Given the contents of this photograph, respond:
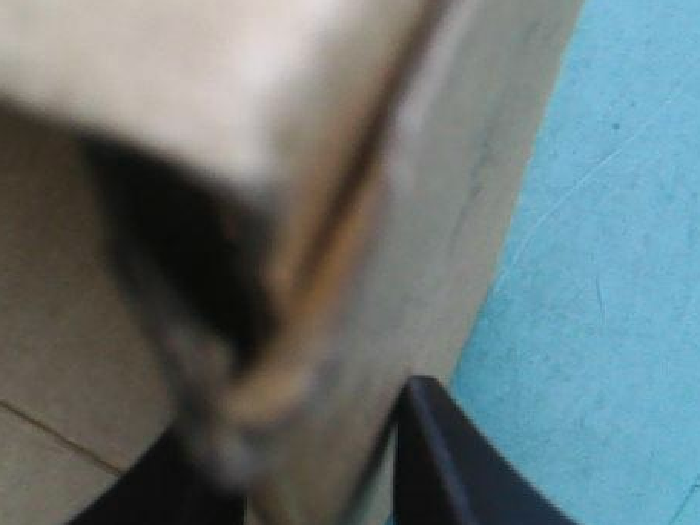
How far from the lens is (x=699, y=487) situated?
0.207 m

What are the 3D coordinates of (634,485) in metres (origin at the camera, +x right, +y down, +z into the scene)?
(0.075, 0.059, 0.208)

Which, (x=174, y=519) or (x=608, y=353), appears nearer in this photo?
(x=174, y=519)

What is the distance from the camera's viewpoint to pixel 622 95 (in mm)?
246

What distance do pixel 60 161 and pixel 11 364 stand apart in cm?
6.9

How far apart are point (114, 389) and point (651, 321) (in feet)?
0.513

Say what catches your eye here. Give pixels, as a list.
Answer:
- box (438, 203)

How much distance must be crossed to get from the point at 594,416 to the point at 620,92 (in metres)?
0.103

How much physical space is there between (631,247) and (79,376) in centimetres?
16.8

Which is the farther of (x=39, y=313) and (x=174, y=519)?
(x=39, y=313)

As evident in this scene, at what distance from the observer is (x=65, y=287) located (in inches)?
9.26

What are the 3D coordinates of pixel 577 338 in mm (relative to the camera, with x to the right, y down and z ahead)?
(65, 21, 222)

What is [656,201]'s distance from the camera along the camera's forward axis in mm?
234

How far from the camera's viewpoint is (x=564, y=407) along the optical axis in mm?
216

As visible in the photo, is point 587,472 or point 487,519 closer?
point 487,519

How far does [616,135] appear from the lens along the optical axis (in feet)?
0.792

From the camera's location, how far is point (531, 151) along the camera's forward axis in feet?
0.775

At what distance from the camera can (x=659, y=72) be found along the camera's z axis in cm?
24.8
